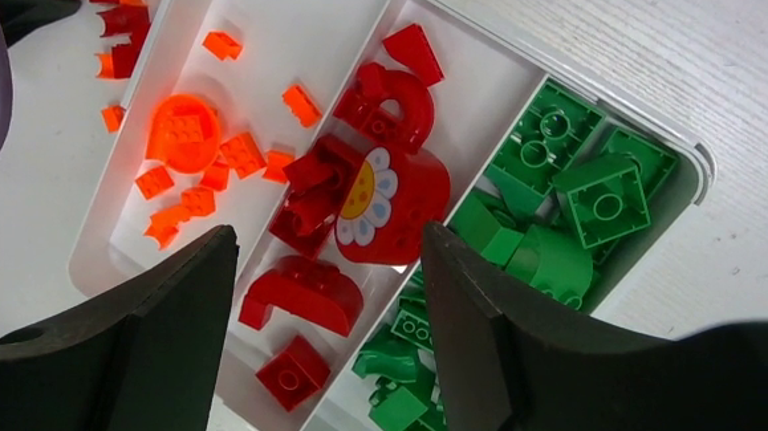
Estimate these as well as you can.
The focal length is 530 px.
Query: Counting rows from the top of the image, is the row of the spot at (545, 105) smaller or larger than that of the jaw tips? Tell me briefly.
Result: The row number is smaller for the spot at (545, 105).
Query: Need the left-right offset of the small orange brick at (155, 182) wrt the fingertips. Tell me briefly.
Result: Probably 114 millimeters to the left.
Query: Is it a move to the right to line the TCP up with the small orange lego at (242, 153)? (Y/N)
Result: N
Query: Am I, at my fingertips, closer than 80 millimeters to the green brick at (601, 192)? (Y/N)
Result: N
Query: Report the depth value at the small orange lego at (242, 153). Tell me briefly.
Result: Estimated at 305 millimeters.
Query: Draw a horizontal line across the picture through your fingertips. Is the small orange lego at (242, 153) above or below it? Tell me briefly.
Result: In the picture, the small orange lego at (242, 153) is above the fingertips.
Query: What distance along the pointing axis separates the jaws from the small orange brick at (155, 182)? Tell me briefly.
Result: About 123 millimeters along the axis.
